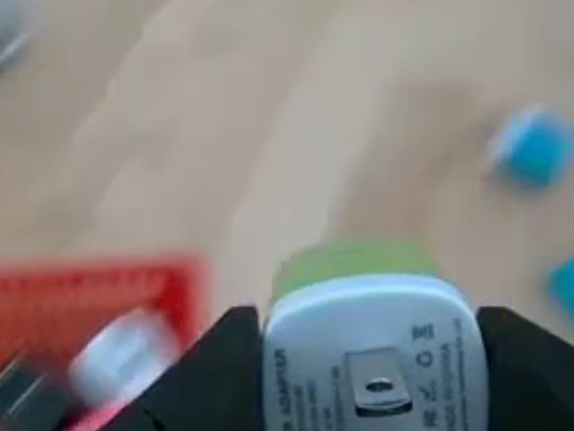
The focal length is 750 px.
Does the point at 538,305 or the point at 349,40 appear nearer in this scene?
the point at 538,305

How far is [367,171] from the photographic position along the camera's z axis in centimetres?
39.6

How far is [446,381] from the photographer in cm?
9.3

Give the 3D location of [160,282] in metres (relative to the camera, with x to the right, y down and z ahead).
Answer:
(-0.050, 0.026, 0.295)

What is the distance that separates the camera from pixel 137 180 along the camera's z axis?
0.377 m

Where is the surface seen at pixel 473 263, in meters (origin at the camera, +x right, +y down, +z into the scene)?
(0.093, 0.024, 0.373)

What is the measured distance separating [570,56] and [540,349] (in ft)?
1.350

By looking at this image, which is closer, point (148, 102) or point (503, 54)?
point (148, 102)

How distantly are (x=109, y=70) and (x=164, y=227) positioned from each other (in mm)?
105

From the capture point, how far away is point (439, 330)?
9.2 centimetres

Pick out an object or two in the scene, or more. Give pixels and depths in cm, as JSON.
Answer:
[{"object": "small green-and-white plug adapter", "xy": [358, 372], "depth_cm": 9.2}]

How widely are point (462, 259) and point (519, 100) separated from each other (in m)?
0.117

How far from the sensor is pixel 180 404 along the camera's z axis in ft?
0.247

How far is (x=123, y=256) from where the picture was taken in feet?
1.162

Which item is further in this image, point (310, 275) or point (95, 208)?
point (95, 208)

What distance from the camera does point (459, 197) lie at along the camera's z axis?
0.393 meters

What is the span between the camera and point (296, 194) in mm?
383

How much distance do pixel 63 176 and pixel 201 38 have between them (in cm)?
11.9
